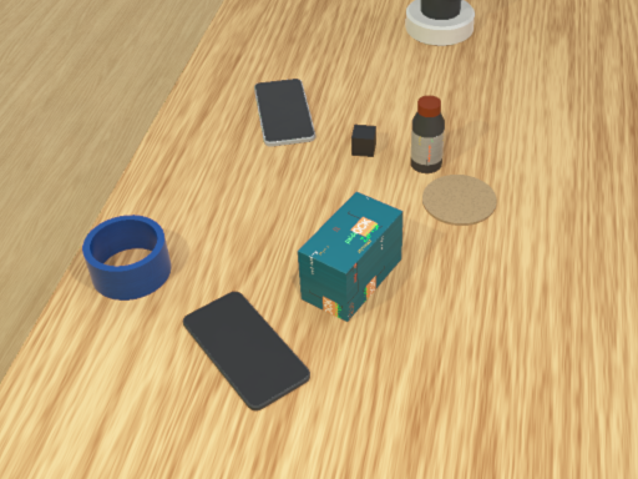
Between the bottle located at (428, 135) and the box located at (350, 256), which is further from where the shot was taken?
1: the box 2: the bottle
2

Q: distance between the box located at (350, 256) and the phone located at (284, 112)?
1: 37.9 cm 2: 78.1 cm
1

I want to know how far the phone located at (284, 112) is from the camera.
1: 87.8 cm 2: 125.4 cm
2

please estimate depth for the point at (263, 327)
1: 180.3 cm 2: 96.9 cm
2

